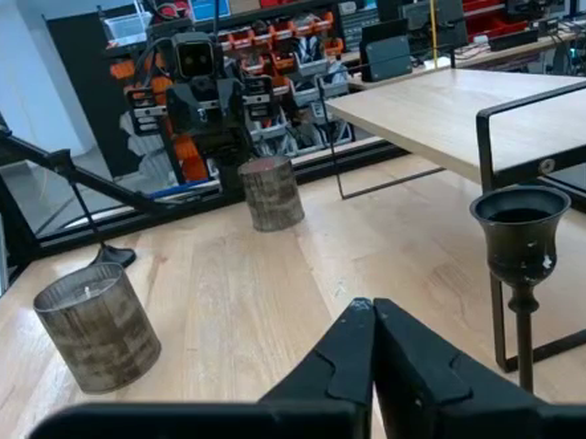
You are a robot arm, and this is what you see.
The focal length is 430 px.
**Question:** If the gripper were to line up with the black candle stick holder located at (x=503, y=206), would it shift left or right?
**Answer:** right

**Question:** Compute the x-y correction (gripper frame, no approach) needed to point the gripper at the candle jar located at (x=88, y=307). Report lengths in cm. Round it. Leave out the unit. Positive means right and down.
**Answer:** (-20, 11)

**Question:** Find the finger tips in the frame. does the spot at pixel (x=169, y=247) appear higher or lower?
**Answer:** higher

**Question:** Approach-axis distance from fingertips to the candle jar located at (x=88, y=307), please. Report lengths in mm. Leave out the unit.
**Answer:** 202

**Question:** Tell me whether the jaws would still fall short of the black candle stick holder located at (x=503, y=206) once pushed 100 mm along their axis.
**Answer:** no

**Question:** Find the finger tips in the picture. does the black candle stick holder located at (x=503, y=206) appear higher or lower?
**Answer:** higher

